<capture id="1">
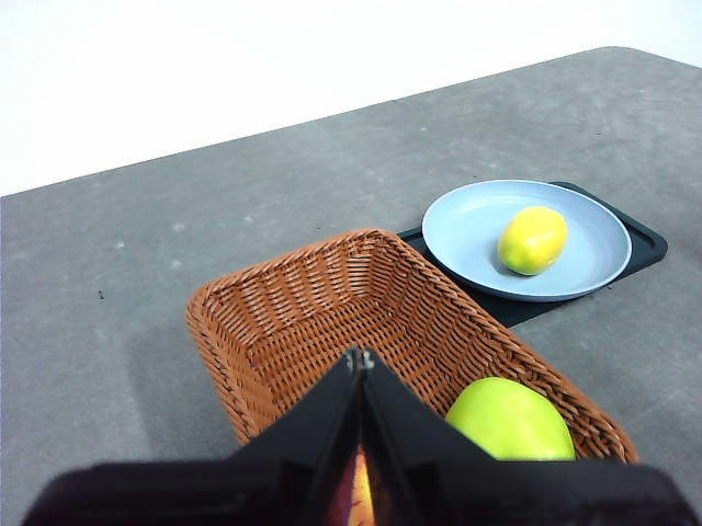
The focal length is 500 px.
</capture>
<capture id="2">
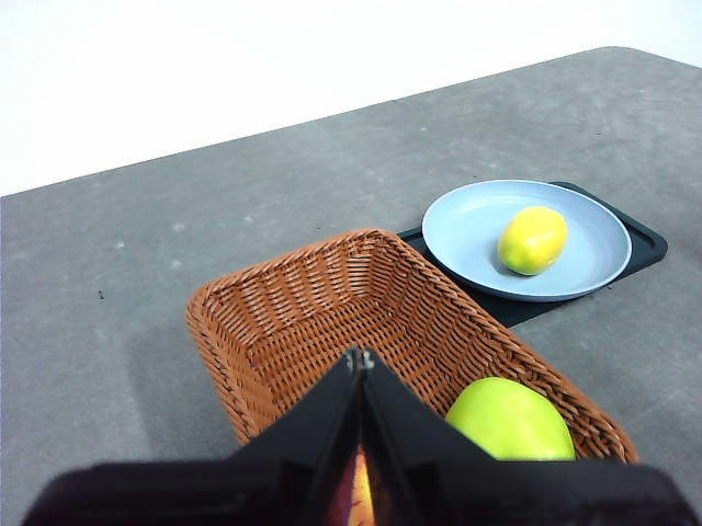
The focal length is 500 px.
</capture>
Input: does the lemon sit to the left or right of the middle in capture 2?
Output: Right
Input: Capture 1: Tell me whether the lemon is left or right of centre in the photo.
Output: Right
